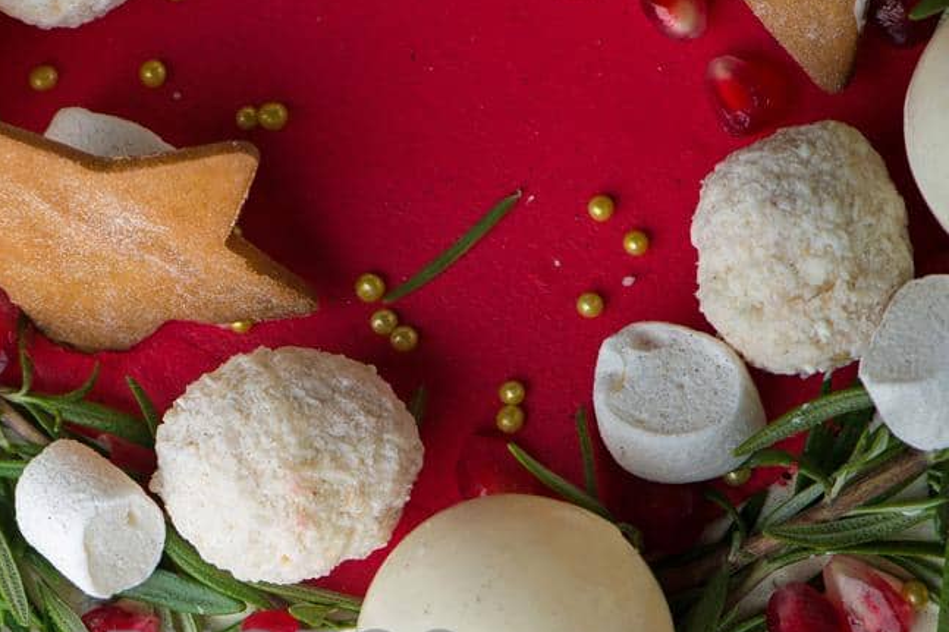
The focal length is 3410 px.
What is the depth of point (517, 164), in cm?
37.9
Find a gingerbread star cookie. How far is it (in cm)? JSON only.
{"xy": [100, 238], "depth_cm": 36.3}
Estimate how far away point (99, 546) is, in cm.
36.6
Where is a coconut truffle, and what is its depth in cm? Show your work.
Pixel: (288, 464)
Edge pixels: (159, 484), (421, 443)
Apparent span = √((421 - 159)² + (484 - 443)²) = 265 px
Physical span ≈ 2.8 cm
Depth = focal length × physical span / apparent span = 3410 × 2.8 / 265 = 36.0 cm
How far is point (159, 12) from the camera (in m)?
0.386
